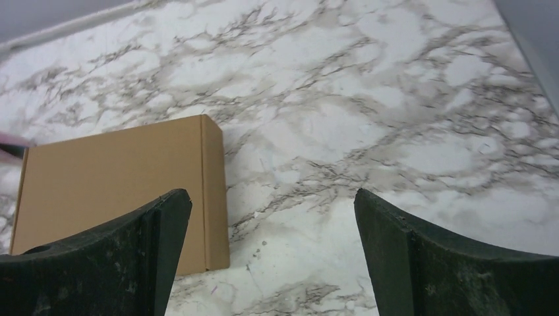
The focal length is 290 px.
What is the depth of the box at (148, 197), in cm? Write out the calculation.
Actual span ≈ 26.6 cm
Edge pixels: (17, 204), (225, 193)
Span in the image = sqrt((225 - 17)^2 + (204 - 193)^2) = 208 px
Distance from the camera = focal length * actual span / span in the image = 290 * 26.6 / 208 = 37.1 cm
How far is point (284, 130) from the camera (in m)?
0.390
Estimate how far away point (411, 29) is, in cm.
39.6
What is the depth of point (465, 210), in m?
0.324
